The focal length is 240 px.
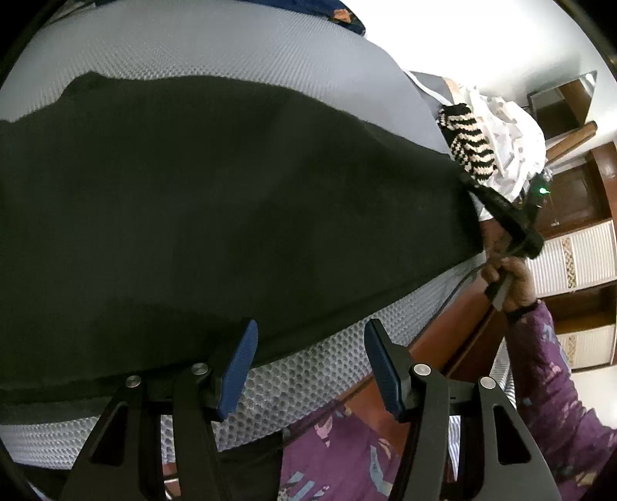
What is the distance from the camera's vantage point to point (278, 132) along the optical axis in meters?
0.154

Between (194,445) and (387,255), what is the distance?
7.52 inches

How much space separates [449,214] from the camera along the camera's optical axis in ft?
0.951

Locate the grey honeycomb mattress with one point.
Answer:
(216, 46)

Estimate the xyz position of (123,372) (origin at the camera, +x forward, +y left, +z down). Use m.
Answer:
(0.078, 0.090, 0.054)

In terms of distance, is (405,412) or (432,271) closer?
(405,412)

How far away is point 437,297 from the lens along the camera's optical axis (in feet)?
0.817

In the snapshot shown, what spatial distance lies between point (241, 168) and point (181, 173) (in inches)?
1.54

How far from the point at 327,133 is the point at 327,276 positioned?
4.64 inches

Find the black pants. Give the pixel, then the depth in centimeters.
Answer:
[216,200], 12.8 centimeters

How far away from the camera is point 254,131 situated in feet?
0.473

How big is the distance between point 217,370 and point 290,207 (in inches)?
4.39

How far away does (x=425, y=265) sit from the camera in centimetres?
23.3

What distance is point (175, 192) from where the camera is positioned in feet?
0.382

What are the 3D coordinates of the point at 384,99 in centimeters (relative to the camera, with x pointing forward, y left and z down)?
(30.9, -12.3, -26.2)

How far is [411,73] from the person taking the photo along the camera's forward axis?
0.565m

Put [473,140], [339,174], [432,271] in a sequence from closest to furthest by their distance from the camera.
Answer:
1. [339,174]
2. [432,271]
3. [473,140]

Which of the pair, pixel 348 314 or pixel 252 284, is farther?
pixel 348 314

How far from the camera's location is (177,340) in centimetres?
10.0
